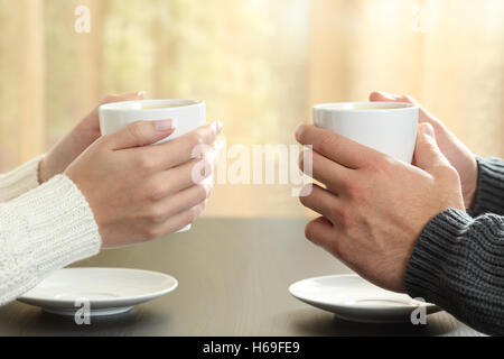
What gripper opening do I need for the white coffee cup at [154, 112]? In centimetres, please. approximately 8.7 cm
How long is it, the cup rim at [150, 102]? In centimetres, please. approximately 8.9 cm
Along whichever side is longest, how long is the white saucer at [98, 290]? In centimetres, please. approximately 13.8 cm
